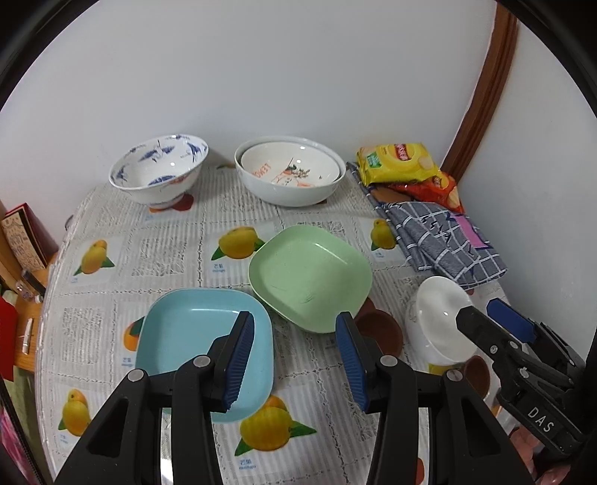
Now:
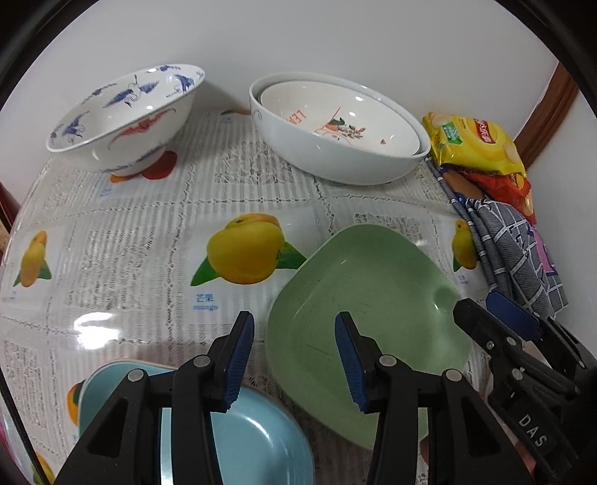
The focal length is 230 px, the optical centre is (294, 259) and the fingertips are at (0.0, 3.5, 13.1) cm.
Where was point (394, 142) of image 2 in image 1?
[326, 175]
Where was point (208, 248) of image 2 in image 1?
[219, 243]
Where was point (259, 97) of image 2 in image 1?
[240, 159]
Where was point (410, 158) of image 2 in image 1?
[332, 184]
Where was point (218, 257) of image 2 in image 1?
[225, 247]
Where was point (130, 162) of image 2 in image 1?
[168, 200]
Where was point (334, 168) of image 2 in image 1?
[286, 199]
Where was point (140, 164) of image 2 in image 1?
[172, 201]
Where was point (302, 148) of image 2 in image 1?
[264, 190]
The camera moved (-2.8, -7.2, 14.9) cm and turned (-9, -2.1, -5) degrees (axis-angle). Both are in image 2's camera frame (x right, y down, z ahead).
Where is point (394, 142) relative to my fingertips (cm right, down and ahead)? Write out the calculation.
In image 1: (326, 175)
Lens distortion: too large to triangulate
Depth by eye ≈ 23.3 cm
Right of the camera ≈ 12.0 cm
Down from the camera ≈ -14.2 cm
From the fingertips = (right, down, depth) - fingertips = (12.0, -14.2, 23.3) - (0.0, 3.5, 13.1) = (12.0, -17.7, 10.2) cm
Between the fingers? no
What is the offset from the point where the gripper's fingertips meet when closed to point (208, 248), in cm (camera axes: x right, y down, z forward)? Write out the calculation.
In image 1: (219, 243)
Lens distortion: small
Corrected for the turn = (219, 243) rotated by (9, 2.1, 5) degrees = (230, 200)
Parallax in y = 200 - 248 = -48 px
Pixels from centre = 200 - 259 = -59 px
Depth = (focal length × move down - pixels from centre × move ahead) / parallax = (230 × (-7.2) - (-59) × 14.9) / (-48) = (-1656 - (-879.1)) / (-48) = -776.9 / (-48) = 16.2 cm
Right of the camera ≈ -6.4 cm
Down from the camera ≈ -0.8 cm
From the fingertips = (right, down, depth) - fingertips = (-6.4, -0.8, 16.2) - (0.0, 3.5, 13.1) = (-6.4, -4.3, 3.1) cm
Between the fingers? no
